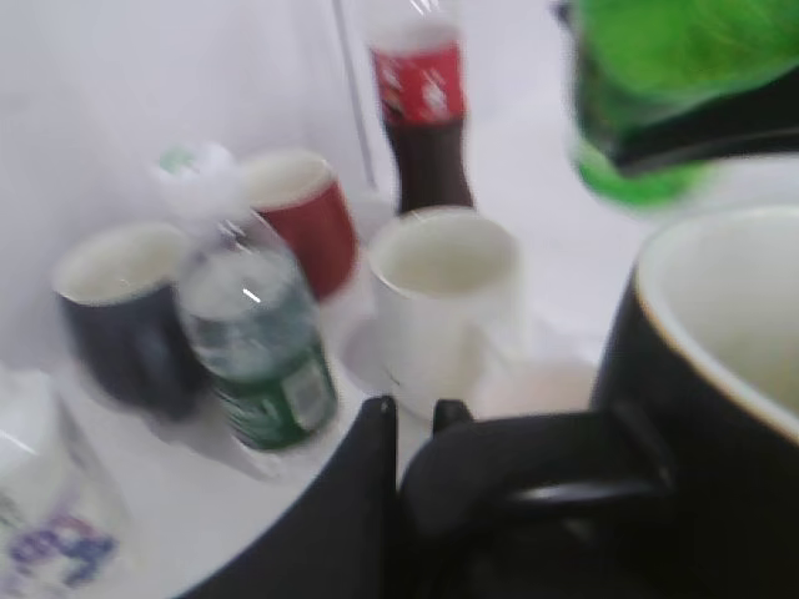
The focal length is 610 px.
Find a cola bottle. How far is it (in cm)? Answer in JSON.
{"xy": [415, 36], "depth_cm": 38.3}
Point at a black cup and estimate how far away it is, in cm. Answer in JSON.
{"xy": [678, 467], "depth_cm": 7.4}
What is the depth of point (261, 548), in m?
0.071
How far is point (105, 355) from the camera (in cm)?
34.1
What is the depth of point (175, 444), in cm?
35.7
